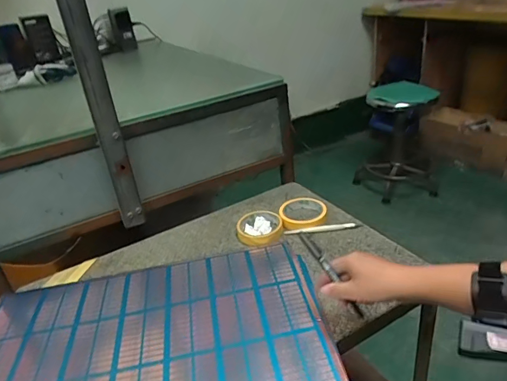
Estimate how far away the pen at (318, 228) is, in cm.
79.7
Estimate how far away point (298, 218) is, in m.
0.830
